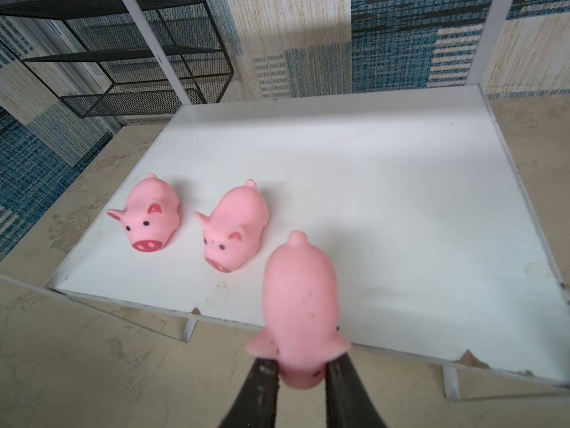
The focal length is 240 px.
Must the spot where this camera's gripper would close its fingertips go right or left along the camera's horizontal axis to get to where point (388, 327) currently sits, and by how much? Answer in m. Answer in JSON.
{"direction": "right", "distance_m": 0.041}

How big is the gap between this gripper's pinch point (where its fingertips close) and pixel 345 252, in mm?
55

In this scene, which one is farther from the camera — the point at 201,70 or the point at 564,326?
the point at 201,70

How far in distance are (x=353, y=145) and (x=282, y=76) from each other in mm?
395

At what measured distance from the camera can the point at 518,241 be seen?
0.367ft

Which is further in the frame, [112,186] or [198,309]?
[112,186]

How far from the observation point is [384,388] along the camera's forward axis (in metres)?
0.223

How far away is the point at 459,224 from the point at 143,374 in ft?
1.133

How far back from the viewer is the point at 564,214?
265 mm

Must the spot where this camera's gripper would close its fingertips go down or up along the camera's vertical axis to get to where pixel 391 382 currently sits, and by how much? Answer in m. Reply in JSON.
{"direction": "down", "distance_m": 0.101}

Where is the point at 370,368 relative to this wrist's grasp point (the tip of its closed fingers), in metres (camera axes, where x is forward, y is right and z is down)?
(0.139, 0.079, 0.094)

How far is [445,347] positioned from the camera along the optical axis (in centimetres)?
9.7

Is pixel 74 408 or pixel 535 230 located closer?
pixel 535 230

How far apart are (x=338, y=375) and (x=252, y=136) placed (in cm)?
18.5

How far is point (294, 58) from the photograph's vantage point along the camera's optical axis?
470 millimetres

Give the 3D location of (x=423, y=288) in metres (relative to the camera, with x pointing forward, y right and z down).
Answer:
(0.112, 0.067, 0.034)

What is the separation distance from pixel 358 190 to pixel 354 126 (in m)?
0.064

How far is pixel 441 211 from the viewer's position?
13.1 cm

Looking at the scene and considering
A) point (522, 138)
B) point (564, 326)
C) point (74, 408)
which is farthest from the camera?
point (522, 138)

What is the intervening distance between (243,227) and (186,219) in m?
0.065

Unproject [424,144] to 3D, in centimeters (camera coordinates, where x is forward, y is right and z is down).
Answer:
(16.2, 9.9, -4.5)

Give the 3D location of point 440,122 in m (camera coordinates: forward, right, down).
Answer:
(0.170, 0.117, -0.064)

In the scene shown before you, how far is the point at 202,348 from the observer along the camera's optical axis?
11.31 inches

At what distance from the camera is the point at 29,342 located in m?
0.353

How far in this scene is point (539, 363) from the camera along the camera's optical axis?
0.086 metres

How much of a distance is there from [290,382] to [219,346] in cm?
23.9

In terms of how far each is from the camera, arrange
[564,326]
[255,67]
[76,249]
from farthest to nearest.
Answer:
[255,67] → [76,249] → [564,326]
